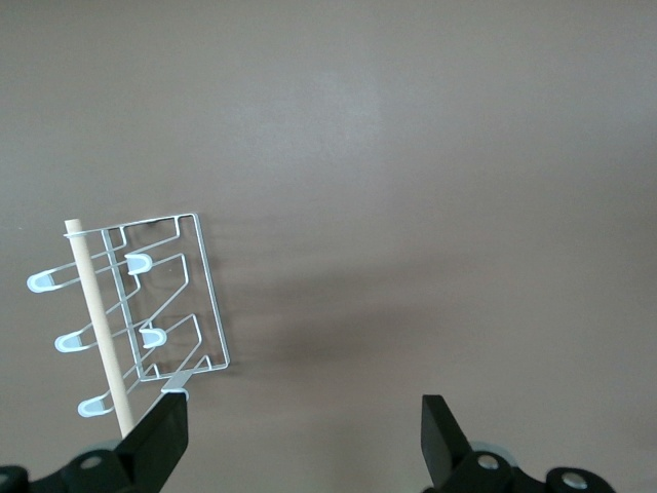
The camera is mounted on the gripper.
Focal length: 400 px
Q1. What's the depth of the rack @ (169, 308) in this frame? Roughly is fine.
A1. I'd say 57 centimeters.

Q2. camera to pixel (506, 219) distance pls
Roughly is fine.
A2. Around 55 centimeters.

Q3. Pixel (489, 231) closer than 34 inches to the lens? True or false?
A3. True

